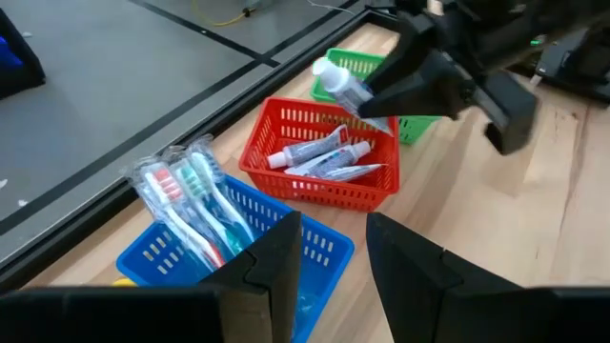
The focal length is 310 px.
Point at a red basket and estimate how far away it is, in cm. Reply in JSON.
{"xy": [319, 186], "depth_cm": 29.8}
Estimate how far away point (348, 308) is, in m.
0.270
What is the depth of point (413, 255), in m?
0.072
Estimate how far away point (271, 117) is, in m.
0.369
